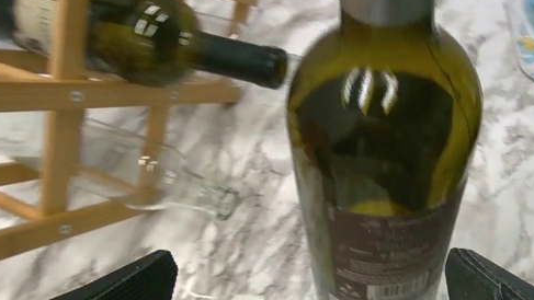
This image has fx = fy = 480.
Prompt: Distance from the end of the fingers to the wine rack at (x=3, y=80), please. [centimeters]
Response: about 25.8 centimeters

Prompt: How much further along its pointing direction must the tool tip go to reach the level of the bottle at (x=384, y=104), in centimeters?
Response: about 4.3 centimeters

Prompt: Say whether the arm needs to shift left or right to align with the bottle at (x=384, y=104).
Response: right

